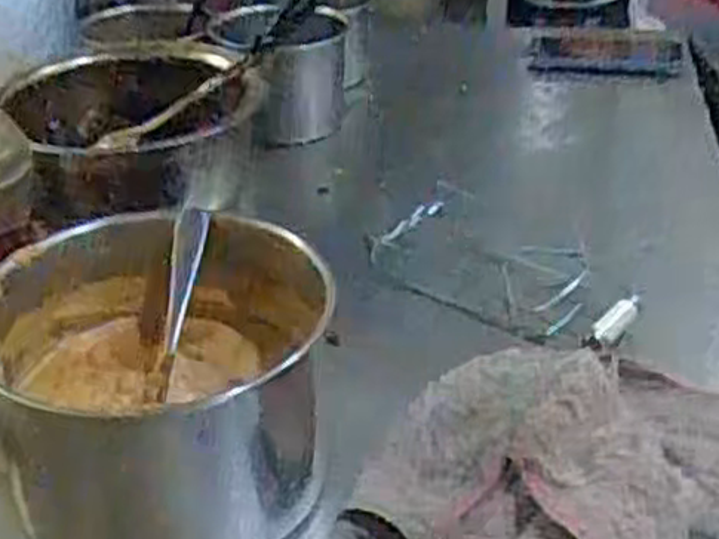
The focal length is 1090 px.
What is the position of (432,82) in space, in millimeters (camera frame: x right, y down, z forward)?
(82, -213, 1240)

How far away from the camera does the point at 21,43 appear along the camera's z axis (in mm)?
1069

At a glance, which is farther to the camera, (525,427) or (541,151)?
(541,151)

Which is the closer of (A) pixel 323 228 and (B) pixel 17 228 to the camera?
(B) pixel 17 228

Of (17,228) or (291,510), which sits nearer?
(291,510)

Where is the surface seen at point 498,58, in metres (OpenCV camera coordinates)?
(0.157, -0.238, 1.233)

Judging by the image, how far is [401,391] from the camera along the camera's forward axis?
0.666m

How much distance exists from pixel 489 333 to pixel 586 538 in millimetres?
227

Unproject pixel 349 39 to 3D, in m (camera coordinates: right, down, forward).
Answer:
(-0.010, -0.223, 1.053)

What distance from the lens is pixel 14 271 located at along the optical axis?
62.0 centimetres

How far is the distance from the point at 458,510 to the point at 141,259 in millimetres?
244

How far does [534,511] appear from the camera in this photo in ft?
1.884

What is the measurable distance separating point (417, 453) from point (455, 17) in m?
0.727

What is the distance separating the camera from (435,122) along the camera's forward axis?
1.256 meters

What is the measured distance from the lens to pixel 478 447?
612mm

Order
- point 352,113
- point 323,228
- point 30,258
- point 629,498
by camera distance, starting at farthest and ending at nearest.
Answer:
point 352,113
point 323,228
point 30,258
point 629,498

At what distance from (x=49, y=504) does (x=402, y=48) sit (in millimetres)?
676

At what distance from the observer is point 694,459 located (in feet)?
1.994

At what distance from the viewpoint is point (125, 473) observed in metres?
0.613

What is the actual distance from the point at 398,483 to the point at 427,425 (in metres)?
0.042

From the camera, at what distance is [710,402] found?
2.187 ft

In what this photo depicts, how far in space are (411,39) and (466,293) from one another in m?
0.454

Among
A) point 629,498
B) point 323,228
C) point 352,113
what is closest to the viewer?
point 629,498
